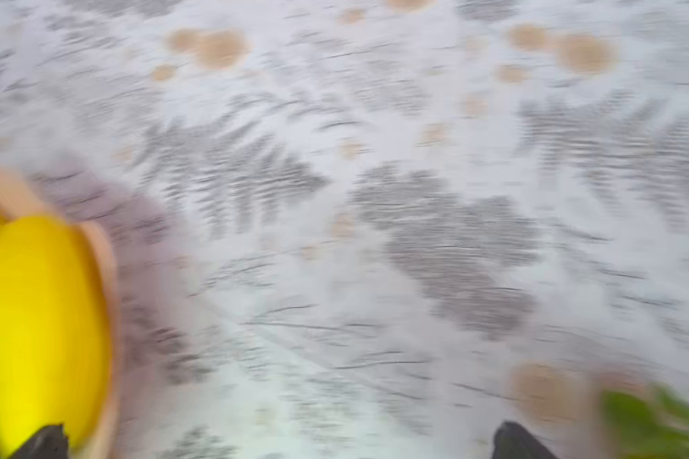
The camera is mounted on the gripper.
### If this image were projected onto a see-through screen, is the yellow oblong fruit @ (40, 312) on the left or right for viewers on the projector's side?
left

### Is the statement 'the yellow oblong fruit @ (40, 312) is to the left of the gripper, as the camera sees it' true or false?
true

